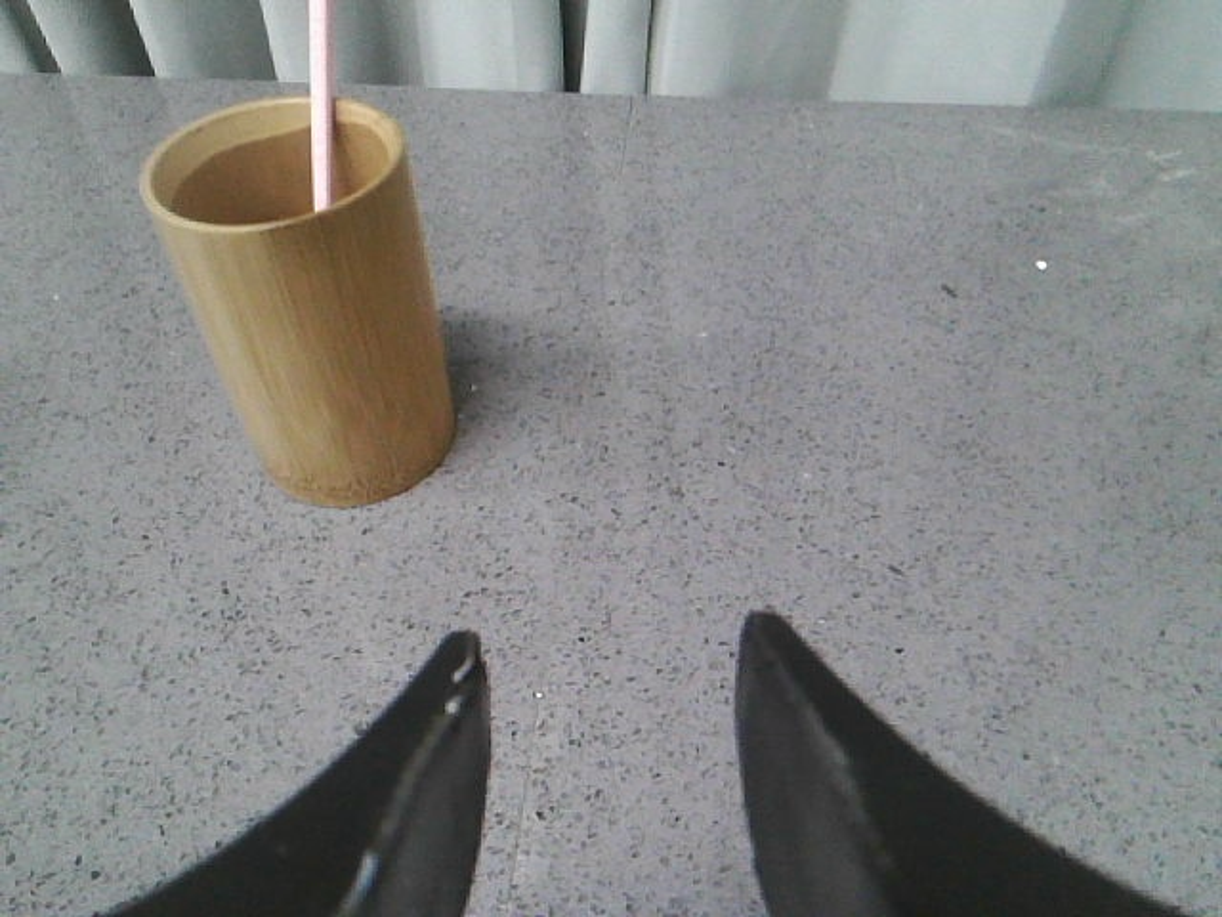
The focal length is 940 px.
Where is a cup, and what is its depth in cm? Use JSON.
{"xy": [312, 304], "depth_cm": 28.9}
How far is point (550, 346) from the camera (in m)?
0.429
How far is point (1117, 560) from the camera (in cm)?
34.2
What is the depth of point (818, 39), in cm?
59.4
